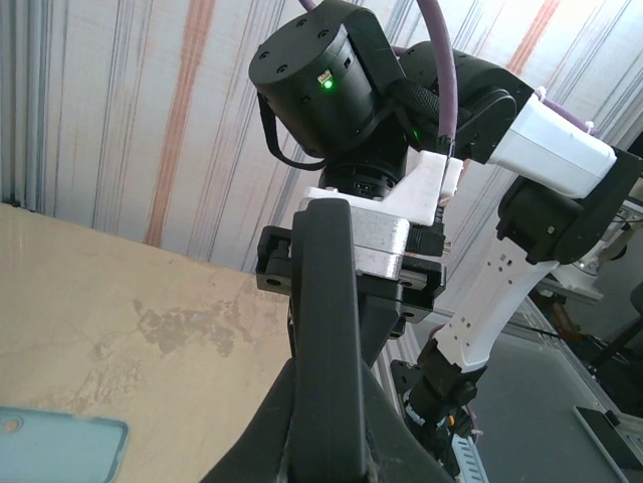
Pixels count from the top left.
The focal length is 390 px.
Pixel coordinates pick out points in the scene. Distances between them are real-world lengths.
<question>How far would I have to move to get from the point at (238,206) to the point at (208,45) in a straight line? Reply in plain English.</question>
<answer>Straight-line distance, the point at (238,206) to the point at (208,45): 29.3 cm.</answer>
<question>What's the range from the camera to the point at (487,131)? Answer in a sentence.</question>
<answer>The point at (487,131) has a depth from the camera of 25.6 cm.</answer>
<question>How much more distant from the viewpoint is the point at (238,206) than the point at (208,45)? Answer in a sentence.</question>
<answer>Measured from the camera, the point at (238,206) sits behind the point at (208,45) by 14.4 cm.</answer>
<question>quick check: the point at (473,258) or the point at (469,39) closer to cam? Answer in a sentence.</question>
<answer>Comparing the point at (473,258) with the point at (469,39), the nearer to the camera is the point at (469,39).</answer>
